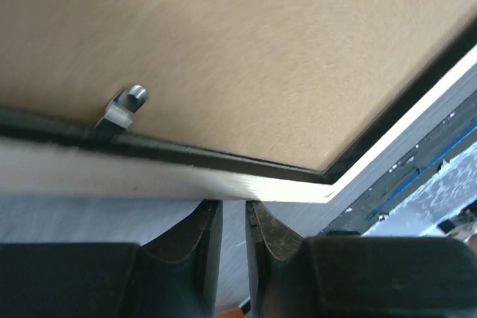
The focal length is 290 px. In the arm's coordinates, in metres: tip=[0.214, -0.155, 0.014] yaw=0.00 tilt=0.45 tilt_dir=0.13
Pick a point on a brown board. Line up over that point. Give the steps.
Brown board: pixel (269, 75)
Where the gripper would land: (232, 195)
Offset right in the picture: about 0.018 m
Offset up in the picture: about 0.064 m
Picture right, in the arm's axes = (cos(yaw), sin(yaw)) = (cos(0.00), sin(0.00)) = (1.000, 0.000)
Picture up, in the arm's axes = (-sin(yaw), cos(yaw)) = (0.000, 1.000)
Move = offset right * picture right + offset up * picture up = 0.018 * (1.000, 0.000) + 0.064 * (0.000, 1.000) = (0.018, 0.064) m
New position = tip + move = (0.214, -0.155) + (0.018, 0.064) = (0.232, -0.091) m
Distance to move = sqrt(0.018^2 + 0.064^2) = 0.066 m
Lined up before the move (within 0.02 m)? 0.066 >= 0.02, so no
